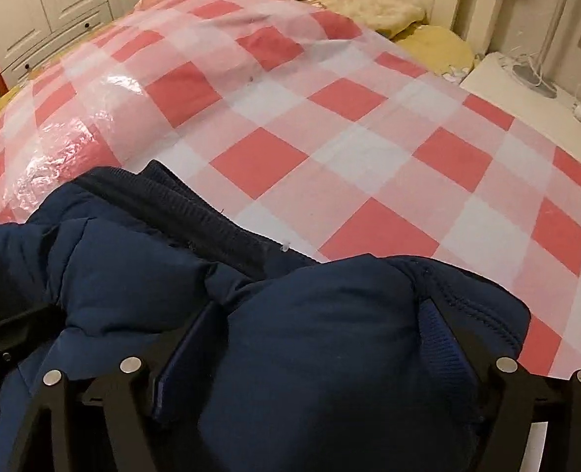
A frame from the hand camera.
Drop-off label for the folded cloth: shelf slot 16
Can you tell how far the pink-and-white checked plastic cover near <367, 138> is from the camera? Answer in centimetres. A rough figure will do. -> Depth: 22 cm.
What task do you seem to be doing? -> You seem to be handling or arranging a piece of dark blue fabric.
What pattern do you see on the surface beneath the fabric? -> It has a checked pattern of pinkish-red and white squares.
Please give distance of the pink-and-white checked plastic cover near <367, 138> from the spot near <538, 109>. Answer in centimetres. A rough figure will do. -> Around 62 cm, point to point.
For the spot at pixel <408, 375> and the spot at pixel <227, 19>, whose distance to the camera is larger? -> The spot at pixel <227, 19> lies farther out.
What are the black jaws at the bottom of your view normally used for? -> Gripping and holding things
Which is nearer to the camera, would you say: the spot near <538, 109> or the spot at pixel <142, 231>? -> The spot at pixel <142, 231>, by the look of it.
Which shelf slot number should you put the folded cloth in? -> You should put the folded cloth in shelf slot 16.
